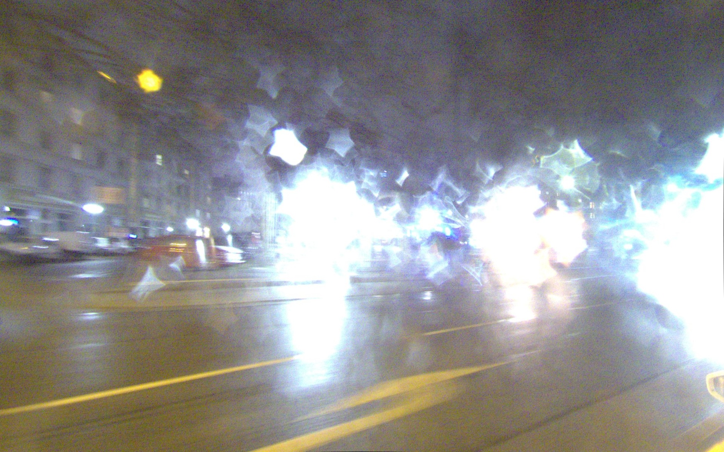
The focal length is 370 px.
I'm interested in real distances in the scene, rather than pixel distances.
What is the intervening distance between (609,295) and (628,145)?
25.1 meters

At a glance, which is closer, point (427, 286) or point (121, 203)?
point (427, 286)

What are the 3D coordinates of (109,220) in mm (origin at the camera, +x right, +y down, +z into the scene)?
(-26415, -838, 38367)

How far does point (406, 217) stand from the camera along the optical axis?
17563 millimetres

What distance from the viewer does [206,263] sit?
15208 mm

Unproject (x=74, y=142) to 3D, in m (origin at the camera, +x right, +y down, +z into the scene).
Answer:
(-26.32, -7.56, 33.71)

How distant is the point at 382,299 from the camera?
18.0 metres

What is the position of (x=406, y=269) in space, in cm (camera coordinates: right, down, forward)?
(176, 168, 1580)

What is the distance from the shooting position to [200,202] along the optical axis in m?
69.9

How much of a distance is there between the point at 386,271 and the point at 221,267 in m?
6.51

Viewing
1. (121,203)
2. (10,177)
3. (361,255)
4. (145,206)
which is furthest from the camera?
(145,206)

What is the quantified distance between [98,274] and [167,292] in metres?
4.97

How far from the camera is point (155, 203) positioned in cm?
4993

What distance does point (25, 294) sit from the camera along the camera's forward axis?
8.12m

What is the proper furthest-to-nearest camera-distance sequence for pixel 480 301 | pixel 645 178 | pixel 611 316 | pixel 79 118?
1. pixel 79 118
2. pixel 645 178
3. pixel 480 301
4. pixel 611 316

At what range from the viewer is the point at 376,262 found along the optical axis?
58.5 feet

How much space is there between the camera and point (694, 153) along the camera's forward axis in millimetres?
33063

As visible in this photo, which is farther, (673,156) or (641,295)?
(673,156)

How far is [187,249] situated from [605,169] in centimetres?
3619

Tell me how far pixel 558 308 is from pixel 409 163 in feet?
48.2

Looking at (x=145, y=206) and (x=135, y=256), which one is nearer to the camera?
(x=135, y=256)

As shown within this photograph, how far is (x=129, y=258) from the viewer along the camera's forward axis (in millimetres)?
13902

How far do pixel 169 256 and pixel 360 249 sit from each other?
26.4ft
